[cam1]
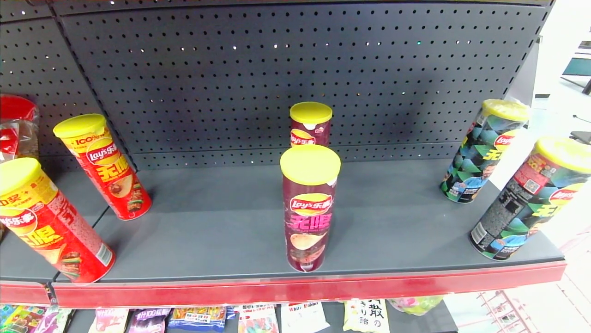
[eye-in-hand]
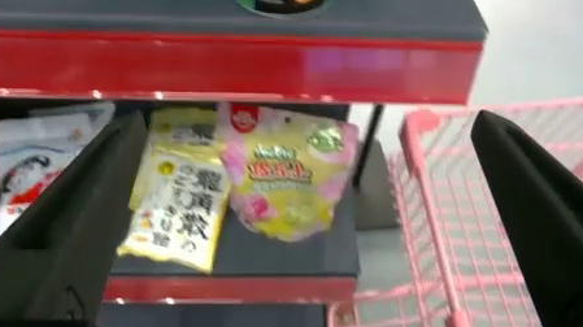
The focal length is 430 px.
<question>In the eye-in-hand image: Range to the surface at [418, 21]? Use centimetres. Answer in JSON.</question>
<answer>{"answer_cm": 25.2}</answer>
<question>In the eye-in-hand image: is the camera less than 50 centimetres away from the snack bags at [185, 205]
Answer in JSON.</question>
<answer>{"answer": false}</answer>
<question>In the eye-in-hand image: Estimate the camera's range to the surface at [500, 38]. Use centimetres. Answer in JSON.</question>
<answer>{"answer_cm": 182.2}</answer>
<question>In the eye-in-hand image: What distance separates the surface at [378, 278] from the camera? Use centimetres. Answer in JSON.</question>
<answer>{"answer_cm": 112.7}</answer>
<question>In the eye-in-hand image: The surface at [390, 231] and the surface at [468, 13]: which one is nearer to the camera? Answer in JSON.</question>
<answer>{"answer": "surface at [468, 13]"}</answer>
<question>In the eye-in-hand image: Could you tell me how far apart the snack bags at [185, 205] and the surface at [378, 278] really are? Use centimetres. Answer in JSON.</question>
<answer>{"answer_cm": 67.9}</answer>
